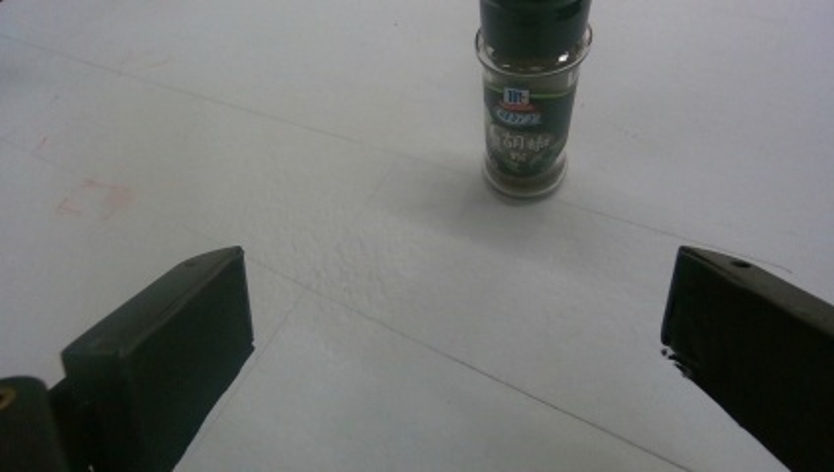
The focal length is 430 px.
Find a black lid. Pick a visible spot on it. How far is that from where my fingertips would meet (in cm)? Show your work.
Where the fingertips would meet: pixel (450, 260), depth ≈ 11.2 cm
Black lid: pixel (532, 28), depth ≈ 14.1 cm
Forward = object depth − fingertip depth = 14.1 − 11.2 = 2.9 cm
Right of the fingertips ≈ 2.9 cm
Down from the fingertips ≈ -7.5 cm
Straight-line distance = √(forward² + right² + down²) = √(2.9² + 2.9² + (-7.5)²) = 8.5 cm
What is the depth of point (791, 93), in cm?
22.6
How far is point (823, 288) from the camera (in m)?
0.17
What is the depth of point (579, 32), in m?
0.15
